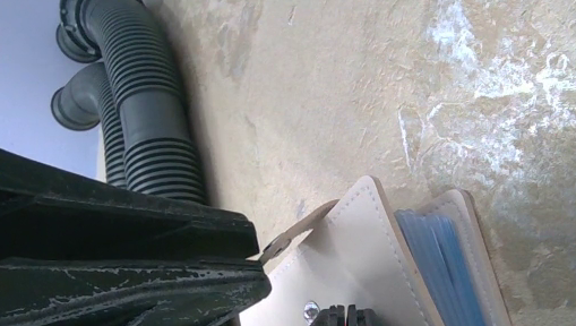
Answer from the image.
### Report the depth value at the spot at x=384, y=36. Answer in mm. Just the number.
184

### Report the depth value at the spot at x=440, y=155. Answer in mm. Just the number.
156

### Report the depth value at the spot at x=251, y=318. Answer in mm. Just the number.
209

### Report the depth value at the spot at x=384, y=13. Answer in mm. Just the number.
185

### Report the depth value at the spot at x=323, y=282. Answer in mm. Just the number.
163

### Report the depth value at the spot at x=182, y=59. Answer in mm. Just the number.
385

